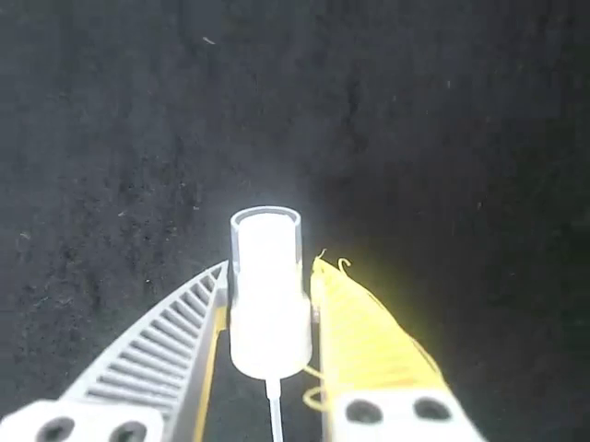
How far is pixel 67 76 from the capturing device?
147 mm

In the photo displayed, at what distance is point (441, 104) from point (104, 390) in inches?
4.71

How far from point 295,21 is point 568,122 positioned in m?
0.09

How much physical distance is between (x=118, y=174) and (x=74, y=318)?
0.205ft

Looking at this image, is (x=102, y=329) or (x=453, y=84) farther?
(x=102, y=329)

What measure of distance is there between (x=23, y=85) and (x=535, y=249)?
0.19 metres

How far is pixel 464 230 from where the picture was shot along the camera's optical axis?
141 mm

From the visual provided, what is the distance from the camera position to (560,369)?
0.14m

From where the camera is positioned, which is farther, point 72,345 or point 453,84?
point 72,345

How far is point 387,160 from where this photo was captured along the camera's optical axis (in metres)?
0.14

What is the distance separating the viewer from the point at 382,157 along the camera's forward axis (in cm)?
13.6

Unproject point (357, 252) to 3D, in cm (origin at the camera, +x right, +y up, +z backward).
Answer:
(2.6, -1.3, -14.6)

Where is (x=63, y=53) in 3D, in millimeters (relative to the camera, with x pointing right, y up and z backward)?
(-76, 56, -145)

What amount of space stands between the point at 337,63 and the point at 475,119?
0.05m

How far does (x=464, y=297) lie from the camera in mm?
144

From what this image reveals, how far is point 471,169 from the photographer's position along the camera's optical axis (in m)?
0.14

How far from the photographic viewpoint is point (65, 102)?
149 millimetres

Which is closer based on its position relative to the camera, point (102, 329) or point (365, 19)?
point (365, 19)

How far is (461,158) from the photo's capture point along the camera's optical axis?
13.6 cm

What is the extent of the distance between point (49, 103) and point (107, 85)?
2.4cm

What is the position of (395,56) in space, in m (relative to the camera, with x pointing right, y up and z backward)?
(0.035, 0.049, -0.130)
